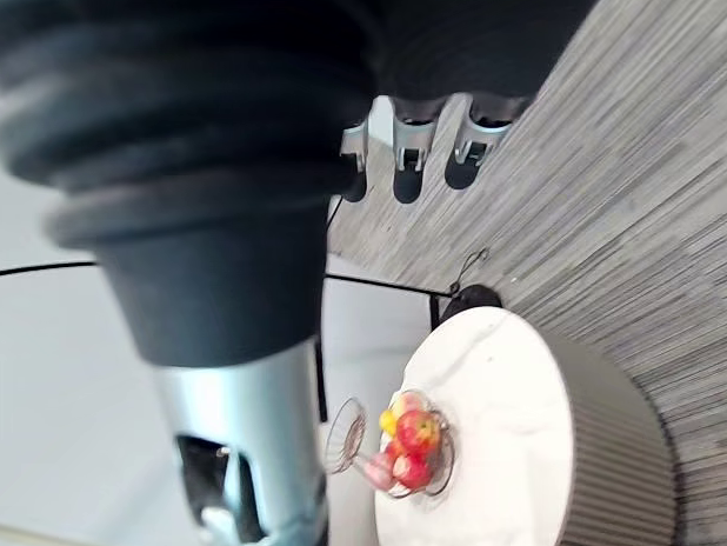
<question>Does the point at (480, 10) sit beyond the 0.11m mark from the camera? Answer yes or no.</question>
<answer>no</answer>
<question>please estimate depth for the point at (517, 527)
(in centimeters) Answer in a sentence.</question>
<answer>From where the picture was taken, the point at (517, 527) is about 49.4cm away.</answer>
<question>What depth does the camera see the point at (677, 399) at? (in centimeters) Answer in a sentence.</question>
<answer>The estimated depth of the point at (677, 399) from the camera is 62.0cm.</answer>
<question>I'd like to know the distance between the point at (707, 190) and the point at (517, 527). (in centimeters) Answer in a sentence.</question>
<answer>The distance separating the point at (707, 190) and the point at (517, 527) is roughly 72.0cm.</answer>
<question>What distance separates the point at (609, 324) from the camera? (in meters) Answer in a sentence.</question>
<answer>The estimated depth of the point at (609, 324) from the camera is 0.786m.</answer>
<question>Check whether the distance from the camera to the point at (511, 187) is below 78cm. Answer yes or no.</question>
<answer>no</answer>
